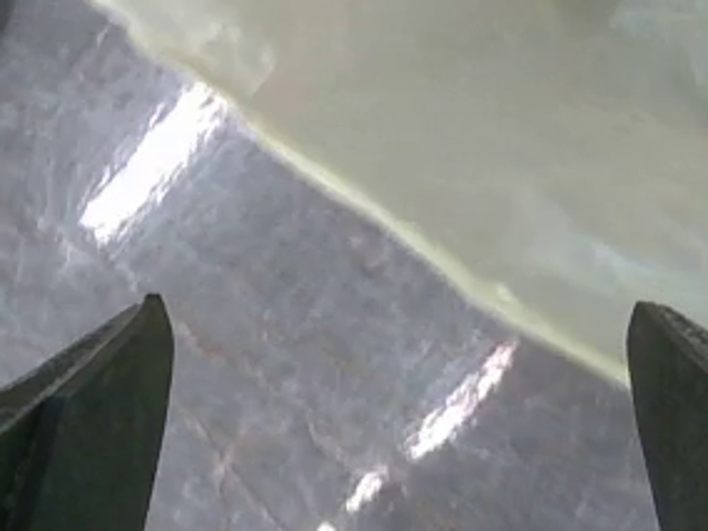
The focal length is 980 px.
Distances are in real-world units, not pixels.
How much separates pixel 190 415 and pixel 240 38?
0.209m

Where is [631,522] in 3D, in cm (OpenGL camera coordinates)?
(10.2, -9.3, -35.6)

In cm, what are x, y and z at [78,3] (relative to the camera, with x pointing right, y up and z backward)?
(-10.8, 10.3, -38.2)

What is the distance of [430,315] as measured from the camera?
364 millimetres

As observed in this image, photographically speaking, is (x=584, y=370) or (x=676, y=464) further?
(x=584, y=370)

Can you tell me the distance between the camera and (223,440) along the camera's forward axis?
0.396 metres

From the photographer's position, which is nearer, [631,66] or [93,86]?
[631,66]

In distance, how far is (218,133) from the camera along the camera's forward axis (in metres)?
0.375

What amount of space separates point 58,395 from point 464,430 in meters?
0.273

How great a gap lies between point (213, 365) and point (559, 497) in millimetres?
142

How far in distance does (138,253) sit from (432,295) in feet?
0.391

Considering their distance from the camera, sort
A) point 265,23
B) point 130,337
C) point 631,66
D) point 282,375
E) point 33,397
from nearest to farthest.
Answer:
point 33,397, point 130,337, point 265,23, point 631,66, point 282,375

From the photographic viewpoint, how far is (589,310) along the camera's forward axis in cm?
24.5

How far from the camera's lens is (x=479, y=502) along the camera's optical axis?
0.371 meters

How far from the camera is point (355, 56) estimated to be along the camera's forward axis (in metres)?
0.263

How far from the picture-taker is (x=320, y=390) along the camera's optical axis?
0.381 m

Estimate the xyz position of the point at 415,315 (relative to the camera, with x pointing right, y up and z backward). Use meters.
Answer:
(0.023, -0.018, -0.365)

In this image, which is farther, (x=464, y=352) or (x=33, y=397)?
(x=464, y=352)

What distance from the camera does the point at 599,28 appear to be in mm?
328

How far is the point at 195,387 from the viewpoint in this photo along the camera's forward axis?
0.395m

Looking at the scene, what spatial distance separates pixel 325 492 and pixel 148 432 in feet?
0.838

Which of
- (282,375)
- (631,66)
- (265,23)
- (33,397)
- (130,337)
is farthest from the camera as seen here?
(282,375)

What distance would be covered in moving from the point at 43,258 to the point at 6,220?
22 mm
